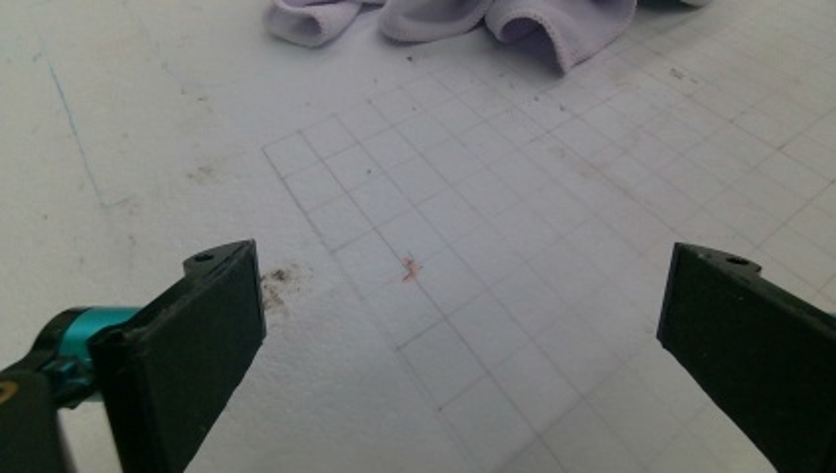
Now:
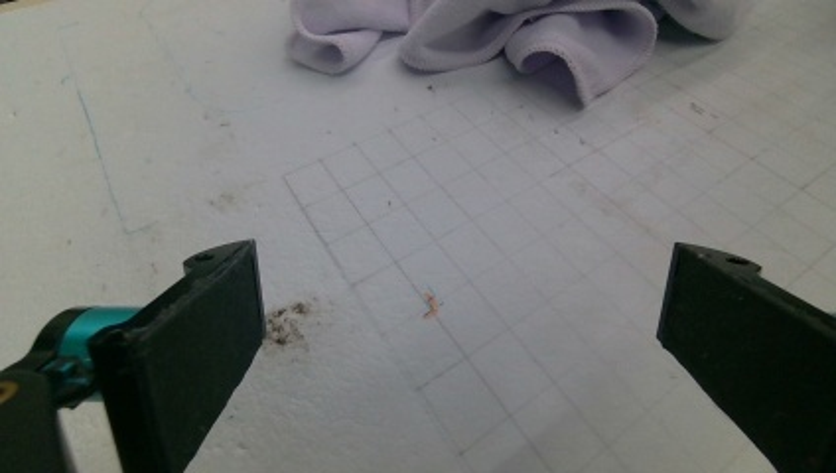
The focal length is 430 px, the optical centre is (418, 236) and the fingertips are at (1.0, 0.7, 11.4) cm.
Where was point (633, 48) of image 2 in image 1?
[614, 14]
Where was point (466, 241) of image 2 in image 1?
[445, 206]
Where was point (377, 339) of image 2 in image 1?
[357, 303]
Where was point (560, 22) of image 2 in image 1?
out of view
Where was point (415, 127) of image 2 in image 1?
[394, 97]
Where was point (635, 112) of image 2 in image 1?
[615, 78]
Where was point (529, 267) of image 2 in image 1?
[508, 229]
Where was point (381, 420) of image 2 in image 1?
[361, 380]
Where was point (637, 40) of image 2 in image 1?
[618, 7]
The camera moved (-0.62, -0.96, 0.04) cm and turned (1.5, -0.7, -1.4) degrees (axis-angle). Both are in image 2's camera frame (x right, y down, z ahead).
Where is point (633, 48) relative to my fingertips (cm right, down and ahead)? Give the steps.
Match in image 1: (614, 14)
Lens distortion: small
Without the rotation = (614, 14) rotated by (-1.5, 0.7, 1.4) degrees = (623, 32)
Parallax in y = 32 − 48 = -16 px
Pixels from centre = 32 − 236 = -204 px
Depth = (focal length × move down − pixels from centre × move ahead) / parallax = (430 × (-0.96) − (-204) × 0.04) / (-16) = (-412.8 − (-8.16)) / (-16) = -404.64 / (-16) = 25.3 cm
Right of the camera ≈ 12.8 cm
Down from the camera ≈ -11.2 cm
From the fingertips = (right, down, depth) − fingertips = (12.8, -11.2, 25.3) − (1.0, 0.7, 11.4) = (11.8, -11.9, 13.9) cm
Between the fingers? no
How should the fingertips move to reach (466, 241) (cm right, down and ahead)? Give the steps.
Match in image 1: (445, 206)
Lens distortion: small
Without the rotation = (445, 206) rotated by (-1.5, 0.7, 1.4) degrees = (451, 218)
Parallax in y = 218 − 241 = -23 px
Pixels from centre = 218 − 236 = -18 px
Depth = (focal length × move down − pixels from centre × move ahead) / parallax = (430 × (-0.96) − (-18) × 0.04) / (-23) = (-412.8 − (-0.72)) / (-23) = -412.08 / (-23) = 17.9 cm
Right of the camera = (x − centre x) × depth / focal length = (466 − 418) × 17.9 / 430 = 2.0 cm
Down from the camera = (y − centre y) × depth / focal length = (241 − 236) × 17.9 / 430 = 0.2 cm
From the fingertips = (right, down, depth) − fingertips = (2.0, 0.2, 17.9) − (1.0, 0.7, 11.4) = (1.0, -0.5, 6.5) cm
Between the fingers? no
